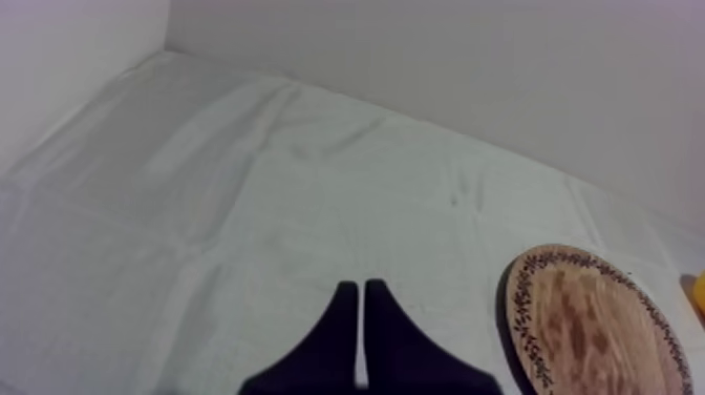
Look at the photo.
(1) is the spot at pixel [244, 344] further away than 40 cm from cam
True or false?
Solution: false
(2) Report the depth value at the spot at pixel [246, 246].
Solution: approx. 36.5 cm
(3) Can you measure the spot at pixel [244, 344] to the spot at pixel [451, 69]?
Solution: approx. 51.2 cm
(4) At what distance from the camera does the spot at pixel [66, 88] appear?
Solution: approx. 42.8 cm
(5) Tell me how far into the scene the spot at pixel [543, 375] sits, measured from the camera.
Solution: approx. 29.5 cm
